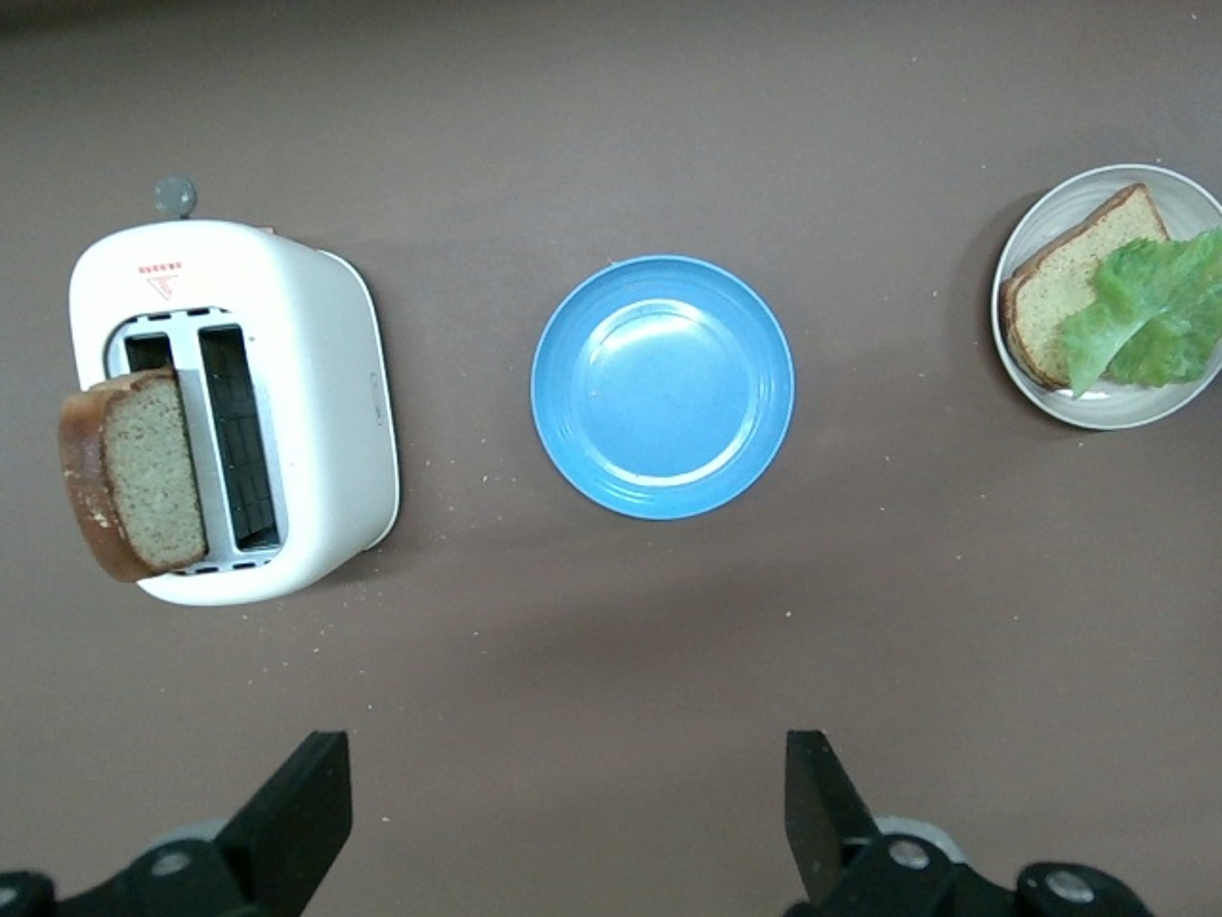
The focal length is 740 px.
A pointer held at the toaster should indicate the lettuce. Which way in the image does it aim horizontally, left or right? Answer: right
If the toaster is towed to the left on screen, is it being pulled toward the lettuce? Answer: no
